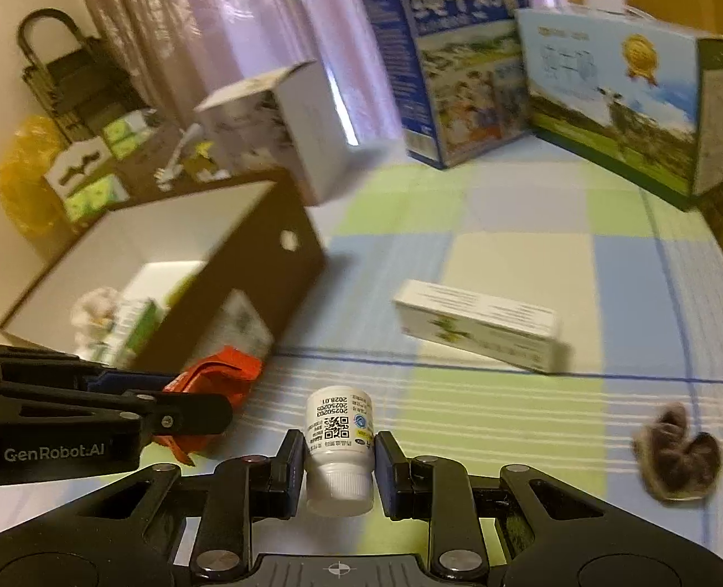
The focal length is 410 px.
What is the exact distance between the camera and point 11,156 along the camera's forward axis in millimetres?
1107

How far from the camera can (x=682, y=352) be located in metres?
0.248

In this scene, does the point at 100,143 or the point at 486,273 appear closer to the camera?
the point at 486,273

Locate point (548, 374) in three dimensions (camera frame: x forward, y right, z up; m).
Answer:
(0.276, 0.137, -0.056)

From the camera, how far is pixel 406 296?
1.049 ft

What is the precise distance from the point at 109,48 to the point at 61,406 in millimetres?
2241

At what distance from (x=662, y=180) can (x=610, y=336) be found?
24.1 cm

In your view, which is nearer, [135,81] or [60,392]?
[60,392]

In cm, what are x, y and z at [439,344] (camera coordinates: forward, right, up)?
(32.4, 6.3, -4.0)

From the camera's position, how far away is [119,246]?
0.541 metres

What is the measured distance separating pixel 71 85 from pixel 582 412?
6.961 feet

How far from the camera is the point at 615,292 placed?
12.23 inches

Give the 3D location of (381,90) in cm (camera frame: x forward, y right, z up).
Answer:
(140.9, 8.2, 75.9)

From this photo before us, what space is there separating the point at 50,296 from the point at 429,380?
488mm

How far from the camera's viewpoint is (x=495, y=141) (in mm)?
553

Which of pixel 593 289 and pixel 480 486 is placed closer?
pixel 480 486

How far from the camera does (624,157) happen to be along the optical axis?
41.2cm

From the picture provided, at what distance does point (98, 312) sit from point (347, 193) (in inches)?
14.43

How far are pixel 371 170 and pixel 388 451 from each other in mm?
540

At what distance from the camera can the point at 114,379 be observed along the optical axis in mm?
166

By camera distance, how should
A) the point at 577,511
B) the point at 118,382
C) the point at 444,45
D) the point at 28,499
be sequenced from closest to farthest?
the point at 577,511
the point at 118,382
the point at 28,499
the point at 444,45

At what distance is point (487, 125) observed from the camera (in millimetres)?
532

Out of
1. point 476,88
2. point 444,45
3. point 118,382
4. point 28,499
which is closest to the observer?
point 118,382
